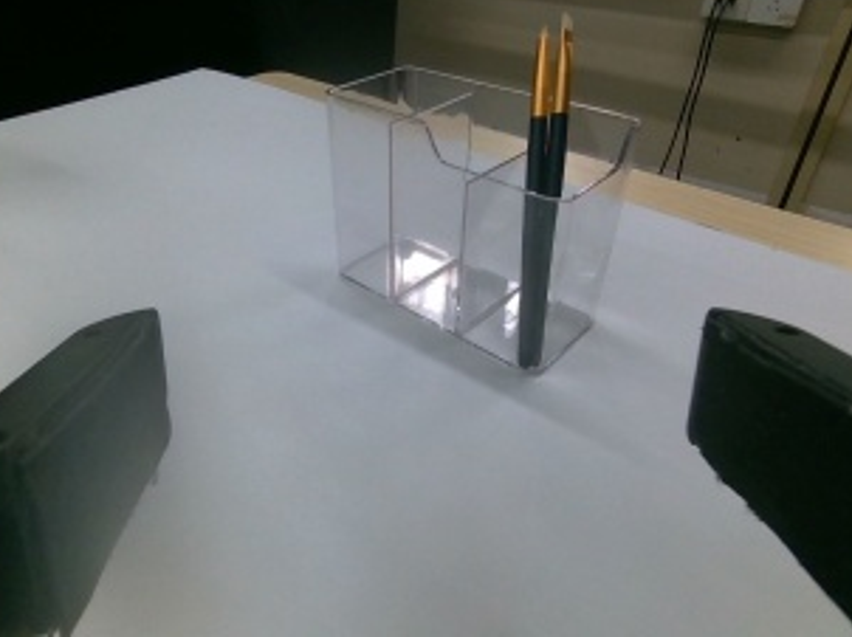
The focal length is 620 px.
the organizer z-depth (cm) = 26.2
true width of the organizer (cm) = 13.1
